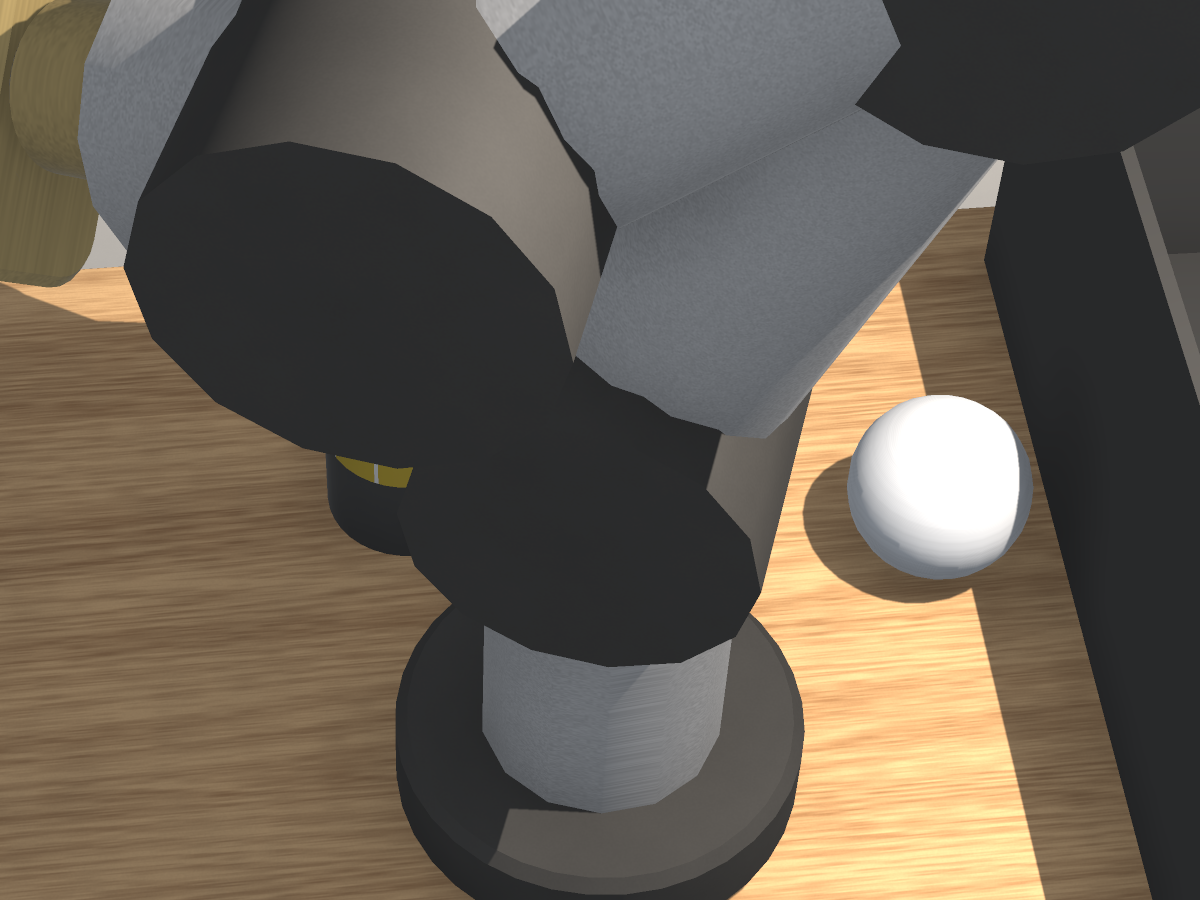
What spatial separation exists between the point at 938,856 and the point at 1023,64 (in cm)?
41.0

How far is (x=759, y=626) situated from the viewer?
100.9cm

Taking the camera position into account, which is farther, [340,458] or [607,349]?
[340,458]

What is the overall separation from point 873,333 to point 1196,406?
0.254m

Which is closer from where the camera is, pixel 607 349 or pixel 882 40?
pixel 882 40

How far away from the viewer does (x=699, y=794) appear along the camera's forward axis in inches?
37.87

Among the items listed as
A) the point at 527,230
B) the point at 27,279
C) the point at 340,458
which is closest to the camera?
the point at 527,230

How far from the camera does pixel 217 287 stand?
664 mm

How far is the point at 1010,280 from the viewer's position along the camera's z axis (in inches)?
44.46

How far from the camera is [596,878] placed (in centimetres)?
94.0

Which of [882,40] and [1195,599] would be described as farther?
[1195,599]

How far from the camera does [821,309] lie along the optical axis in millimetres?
755

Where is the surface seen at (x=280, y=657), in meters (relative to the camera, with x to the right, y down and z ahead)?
(-0.113, 0.074, 1.033)

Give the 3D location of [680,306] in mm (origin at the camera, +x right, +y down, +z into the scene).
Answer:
(21, -38, 764)

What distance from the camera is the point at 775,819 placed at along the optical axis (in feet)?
3.164

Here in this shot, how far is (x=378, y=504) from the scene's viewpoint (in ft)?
3.421

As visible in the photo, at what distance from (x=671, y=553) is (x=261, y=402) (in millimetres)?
163

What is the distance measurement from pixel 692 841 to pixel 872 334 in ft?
0.885

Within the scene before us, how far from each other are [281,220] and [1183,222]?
1.971 feet

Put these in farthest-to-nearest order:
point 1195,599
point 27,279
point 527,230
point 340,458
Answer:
point 340,458 > point 1195,599 > point 27,279 > point 527,230

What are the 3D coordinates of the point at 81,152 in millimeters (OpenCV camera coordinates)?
(-125, -72, 700)

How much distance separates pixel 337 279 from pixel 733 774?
1.190 feet

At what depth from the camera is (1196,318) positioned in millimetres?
1151
